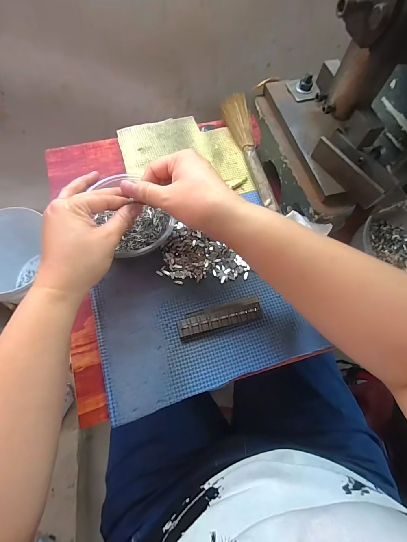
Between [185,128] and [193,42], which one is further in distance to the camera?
[193,42]

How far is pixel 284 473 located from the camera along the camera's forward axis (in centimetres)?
30.5

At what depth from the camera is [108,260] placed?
0.864 feet

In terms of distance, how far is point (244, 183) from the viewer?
1.386ft

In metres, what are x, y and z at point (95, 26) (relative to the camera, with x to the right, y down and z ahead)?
(-0.176, -0.397, 0.463)

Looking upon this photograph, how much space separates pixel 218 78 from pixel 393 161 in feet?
1.25

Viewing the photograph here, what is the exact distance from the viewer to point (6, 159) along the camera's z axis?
0.66 m

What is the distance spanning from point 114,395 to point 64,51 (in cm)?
57.3

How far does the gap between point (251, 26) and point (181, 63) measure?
0.14 metres

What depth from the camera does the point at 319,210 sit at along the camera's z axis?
0.33 meters

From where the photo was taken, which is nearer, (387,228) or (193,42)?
(387,228)

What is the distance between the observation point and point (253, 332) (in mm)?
331

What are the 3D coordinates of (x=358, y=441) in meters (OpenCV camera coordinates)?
(0.213, 0.235, 0.392)

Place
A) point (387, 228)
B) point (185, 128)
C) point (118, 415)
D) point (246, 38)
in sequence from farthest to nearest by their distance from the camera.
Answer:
1. point (246, 38)
2. point (185, 128)
3. point (387, 228)
4. point (118, 415)

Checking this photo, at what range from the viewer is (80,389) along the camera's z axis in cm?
30.5

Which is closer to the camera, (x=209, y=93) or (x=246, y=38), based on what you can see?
(x=246, y=38)

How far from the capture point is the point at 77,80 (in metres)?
0.54

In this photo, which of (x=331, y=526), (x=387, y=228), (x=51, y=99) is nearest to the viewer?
(x=331, y=526)

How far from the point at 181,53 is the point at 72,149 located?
0.922ft

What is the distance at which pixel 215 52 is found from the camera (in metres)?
0.53

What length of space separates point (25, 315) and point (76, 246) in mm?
68

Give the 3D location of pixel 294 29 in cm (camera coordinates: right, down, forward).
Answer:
(15.6, -41.5, 49.5)

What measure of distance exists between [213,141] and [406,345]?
37.7 cm
